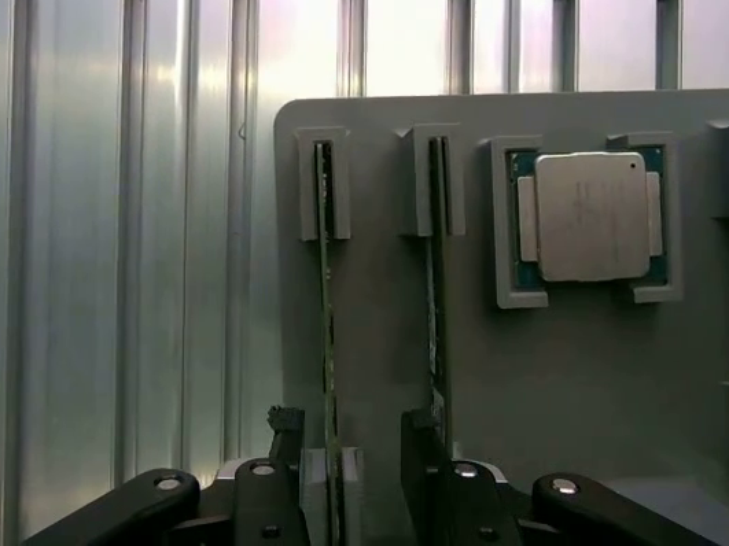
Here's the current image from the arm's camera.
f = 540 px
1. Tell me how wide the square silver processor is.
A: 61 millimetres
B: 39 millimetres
B
